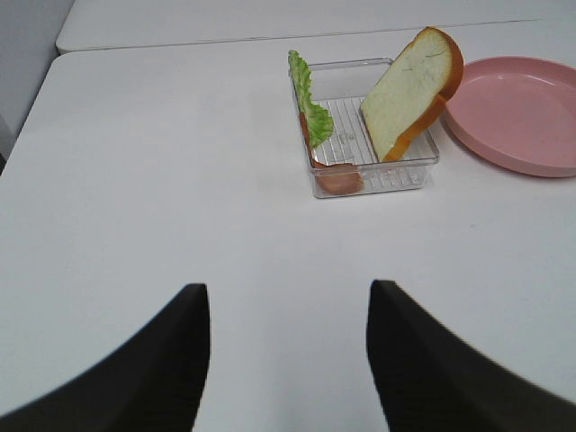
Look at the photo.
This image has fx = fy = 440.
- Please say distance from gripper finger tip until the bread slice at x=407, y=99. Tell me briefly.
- roughly 16 inches
